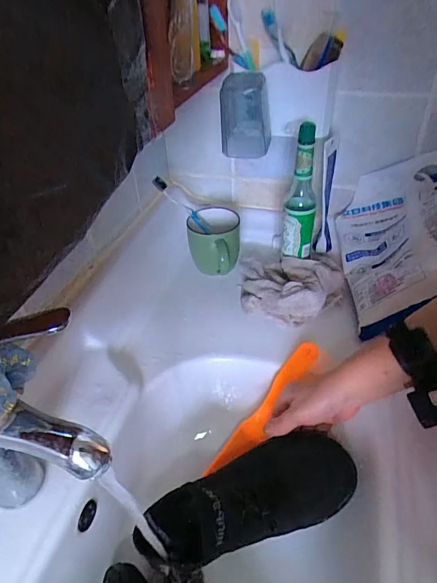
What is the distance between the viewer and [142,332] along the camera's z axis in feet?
1.89

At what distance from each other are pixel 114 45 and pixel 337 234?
48.5 cm

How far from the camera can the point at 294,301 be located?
553mm

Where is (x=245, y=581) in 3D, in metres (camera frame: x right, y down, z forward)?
(0.029, 0.311, 0.437)

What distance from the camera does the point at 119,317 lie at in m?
0.57

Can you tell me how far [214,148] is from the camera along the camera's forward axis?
72.4cm

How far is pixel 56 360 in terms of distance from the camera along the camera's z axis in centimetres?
50.4

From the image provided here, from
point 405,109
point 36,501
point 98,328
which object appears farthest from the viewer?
point 405,109

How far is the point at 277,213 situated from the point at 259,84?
263 millimetres

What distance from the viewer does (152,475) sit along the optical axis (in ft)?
1.74

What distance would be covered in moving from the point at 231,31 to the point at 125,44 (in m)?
0.26

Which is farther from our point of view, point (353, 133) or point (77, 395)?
point (353, 133)

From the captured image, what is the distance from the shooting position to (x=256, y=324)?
609 mm

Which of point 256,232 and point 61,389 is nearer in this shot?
point 61,389

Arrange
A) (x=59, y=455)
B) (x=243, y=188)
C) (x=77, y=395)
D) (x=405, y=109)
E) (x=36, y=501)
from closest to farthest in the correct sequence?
(x=59, y=455) < (x=36, y=501) < (x=77, y=395) < (x=405, y=109) < (x=243, y=188)

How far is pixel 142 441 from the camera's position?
0.53 m

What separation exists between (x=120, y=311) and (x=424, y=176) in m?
0.52

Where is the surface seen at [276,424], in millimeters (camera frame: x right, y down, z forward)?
(66, 150, 460)

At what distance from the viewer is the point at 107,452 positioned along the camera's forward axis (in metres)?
0.31

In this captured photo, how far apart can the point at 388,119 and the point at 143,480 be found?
0.63 m

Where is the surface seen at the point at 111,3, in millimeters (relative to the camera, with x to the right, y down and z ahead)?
(-73, -195, 276)

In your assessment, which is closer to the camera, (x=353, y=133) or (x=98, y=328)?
(x=98, y=328)

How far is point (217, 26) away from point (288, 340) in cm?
41.6
